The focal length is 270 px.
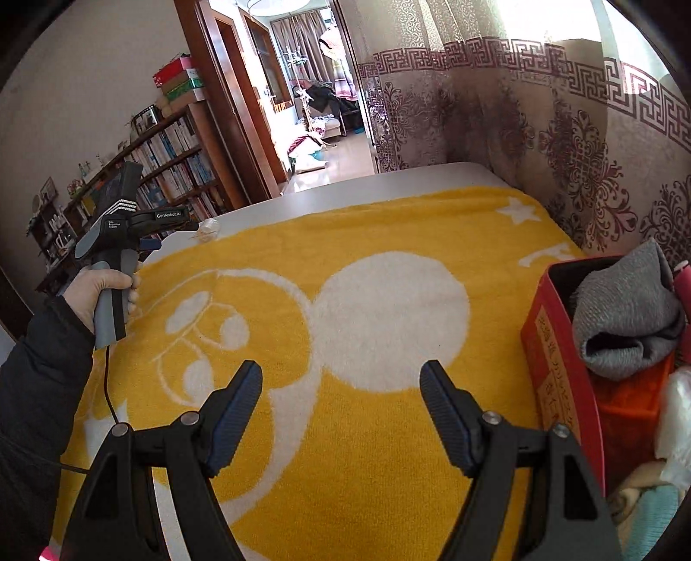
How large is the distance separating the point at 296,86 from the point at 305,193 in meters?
4.319

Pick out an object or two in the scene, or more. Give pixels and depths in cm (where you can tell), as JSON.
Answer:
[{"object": "roll", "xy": [208, 229], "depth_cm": 43.1}, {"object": "gray sock", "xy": [626, 319]}, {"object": "red box", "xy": [557, 380], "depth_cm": 10.1}]

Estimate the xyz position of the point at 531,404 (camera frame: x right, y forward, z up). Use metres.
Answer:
(0.121, 0.125, -0.070)

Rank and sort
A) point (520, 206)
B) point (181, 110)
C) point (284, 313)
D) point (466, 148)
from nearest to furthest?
point (284, 313) → point (520, 206) → point (466, 148) → point (181, 110)

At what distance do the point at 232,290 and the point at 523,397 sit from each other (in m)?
0.306

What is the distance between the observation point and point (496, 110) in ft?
0.889

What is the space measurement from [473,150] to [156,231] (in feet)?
1.795

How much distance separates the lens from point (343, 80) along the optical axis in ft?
10.134

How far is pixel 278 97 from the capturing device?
3.119 m

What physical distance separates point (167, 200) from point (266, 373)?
1774 mm

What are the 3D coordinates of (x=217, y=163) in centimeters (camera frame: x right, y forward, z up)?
(-71.7, 130.0, 76.9)

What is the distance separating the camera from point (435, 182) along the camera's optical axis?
395 millimetres

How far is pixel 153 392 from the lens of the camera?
207 mm

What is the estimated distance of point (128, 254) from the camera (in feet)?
0.763

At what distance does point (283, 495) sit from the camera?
125mm

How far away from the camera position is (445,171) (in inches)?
16.72

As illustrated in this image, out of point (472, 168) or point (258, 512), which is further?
point (472, 168)

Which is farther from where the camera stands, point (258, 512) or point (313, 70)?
point (313, 70)
